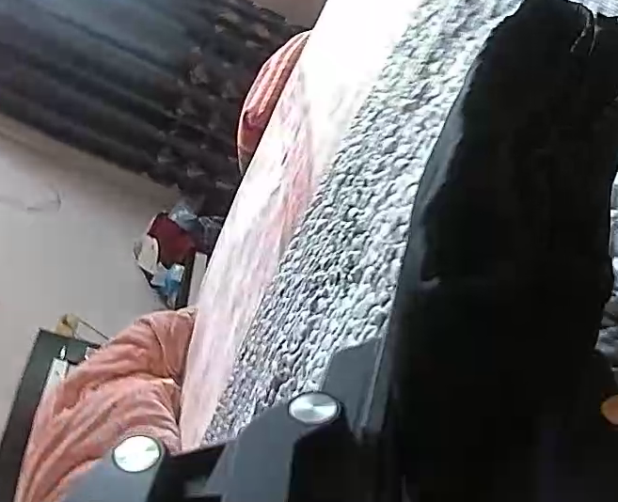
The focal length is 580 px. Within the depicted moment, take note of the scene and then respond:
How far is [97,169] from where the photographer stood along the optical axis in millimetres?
3505

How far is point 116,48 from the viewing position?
10.284ft

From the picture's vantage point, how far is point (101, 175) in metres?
3.52

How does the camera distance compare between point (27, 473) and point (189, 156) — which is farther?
point (189, 156)

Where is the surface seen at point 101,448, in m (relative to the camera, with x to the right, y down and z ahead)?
(-0.574, 0.527, 1.408)

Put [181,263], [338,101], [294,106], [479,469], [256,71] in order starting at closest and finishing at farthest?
[479,469] < [338,101] < [294,106] < [181,263] < [256,71]

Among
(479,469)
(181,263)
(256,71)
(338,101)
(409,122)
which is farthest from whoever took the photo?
(256,71)

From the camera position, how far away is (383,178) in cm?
62.5

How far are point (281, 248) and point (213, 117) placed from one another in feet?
8.36

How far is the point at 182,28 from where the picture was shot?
3.08 m

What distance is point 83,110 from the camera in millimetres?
3313

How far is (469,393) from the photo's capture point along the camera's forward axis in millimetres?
84

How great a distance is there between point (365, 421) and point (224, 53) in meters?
3.31

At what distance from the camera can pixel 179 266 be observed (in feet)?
8.76

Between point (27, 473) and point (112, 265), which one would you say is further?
point (112, 265)

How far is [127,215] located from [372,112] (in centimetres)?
290.2

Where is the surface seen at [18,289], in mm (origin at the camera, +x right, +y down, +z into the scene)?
(-1406, 226, 2515)

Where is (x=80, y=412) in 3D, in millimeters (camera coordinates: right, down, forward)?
(-668, 464, 1515)

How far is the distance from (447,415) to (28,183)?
350.4 centimetres

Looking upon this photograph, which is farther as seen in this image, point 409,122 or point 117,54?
point 117,54

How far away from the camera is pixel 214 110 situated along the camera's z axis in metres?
3.35

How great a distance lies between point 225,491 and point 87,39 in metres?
3.52
